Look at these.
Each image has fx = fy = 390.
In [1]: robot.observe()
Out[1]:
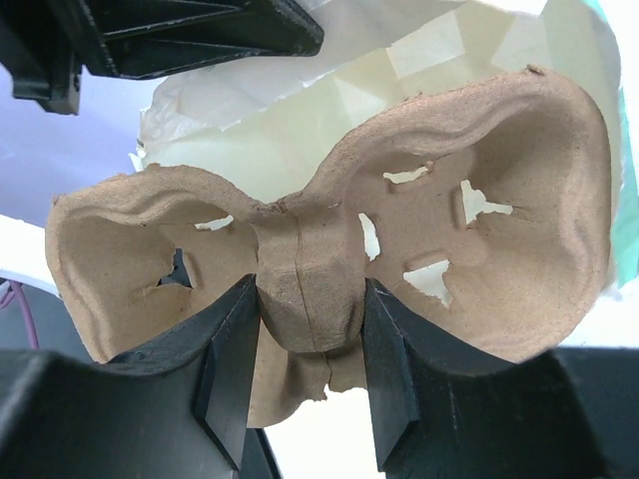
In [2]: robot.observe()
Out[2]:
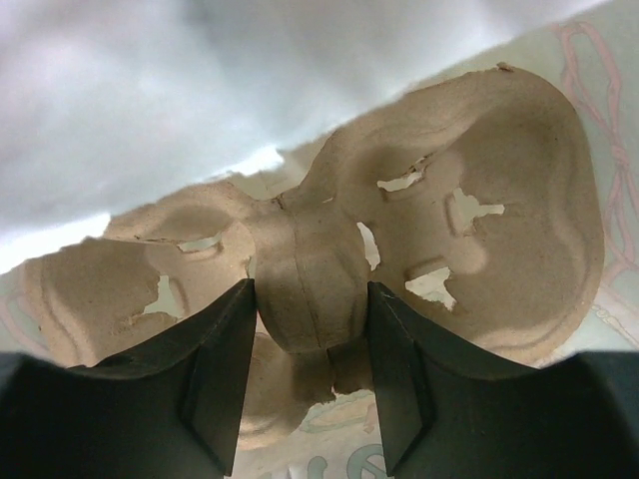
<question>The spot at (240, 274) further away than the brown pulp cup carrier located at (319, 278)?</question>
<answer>Yes.</answer>
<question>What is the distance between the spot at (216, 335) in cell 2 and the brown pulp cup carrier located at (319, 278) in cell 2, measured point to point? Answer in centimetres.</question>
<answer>4.2</answer>
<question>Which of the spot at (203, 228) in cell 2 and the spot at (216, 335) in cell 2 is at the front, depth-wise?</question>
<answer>spot at (216, 335) in cell 2</answer>
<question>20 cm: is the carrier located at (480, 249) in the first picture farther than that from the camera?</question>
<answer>No.</answer>
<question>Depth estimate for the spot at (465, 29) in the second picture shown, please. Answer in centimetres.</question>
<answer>22.6</answer>
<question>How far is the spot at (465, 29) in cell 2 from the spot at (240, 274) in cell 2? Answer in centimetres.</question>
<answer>19.2</answer>
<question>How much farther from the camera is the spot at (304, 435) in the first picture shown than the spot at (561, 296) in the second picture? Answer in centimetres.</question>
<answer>27.4</answer>
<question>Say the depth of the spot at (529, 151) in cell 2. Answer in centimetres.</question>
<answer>13.3</answer>
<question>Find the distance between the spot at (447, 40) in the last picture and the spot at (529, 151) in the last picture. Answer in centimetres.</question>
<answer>12.9</answer>
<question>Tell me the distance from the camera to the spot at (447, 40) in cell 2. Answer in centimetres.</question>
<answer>22.8</answer>
